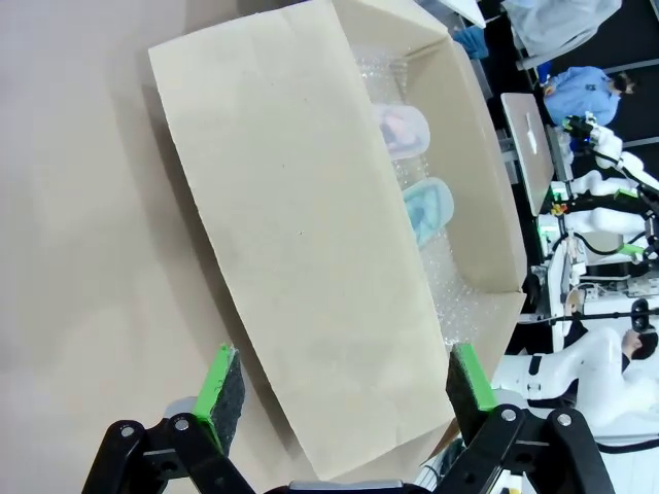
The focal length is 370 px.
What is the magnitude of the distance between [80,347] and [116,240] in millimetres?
67

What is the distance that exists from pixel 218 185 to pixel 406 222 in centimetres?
12.5

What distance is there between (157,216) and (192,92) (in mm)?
82

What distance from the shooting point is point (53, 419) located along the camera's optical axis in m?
0.153

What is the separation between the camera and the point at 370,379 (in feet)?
0.837

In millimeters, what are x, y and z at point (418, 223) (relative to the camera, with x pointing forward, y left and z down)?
(388, -95, -31)

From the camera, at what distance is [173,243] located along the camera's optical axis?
22.8 centimetres

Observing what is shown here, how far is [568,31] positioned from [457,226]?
2616 millimetres

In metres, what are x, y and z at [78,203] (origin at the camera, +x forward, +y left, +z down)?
(0.182, 0.146, -0.029)

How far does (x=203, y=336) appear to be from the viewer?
0.774 feet

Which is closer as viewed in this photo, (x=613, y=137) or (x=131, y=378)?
(x=131, y=378)

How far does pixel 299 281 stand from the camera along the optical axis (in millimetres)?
236

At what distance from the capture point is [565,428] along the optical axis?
8.3cm

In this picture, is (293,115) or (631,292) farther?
(631,292)

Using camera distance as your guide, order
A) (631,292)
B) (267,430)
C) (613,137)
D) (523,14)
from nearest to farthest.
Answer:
1. (267,430)
2. (613,137)
3. (523,14)
4. (631,292)

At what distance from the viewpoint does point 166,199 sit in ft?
0.744

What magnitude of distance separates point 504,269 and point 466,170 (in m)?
0.144

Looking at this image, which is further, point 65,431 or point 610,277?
point 610,277

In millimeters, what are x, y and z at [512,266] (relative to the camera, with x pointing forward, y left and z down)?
(466, -249, 18)

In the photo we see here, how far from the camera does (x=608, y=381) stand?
2.091 feet

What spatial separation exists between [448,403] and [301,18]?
310 millimetres

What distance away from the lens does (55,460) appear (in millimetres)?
147

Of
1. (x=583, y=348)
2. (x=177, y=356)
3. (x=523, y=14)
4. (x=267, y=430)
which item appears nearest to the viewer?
(x=177, y=356)
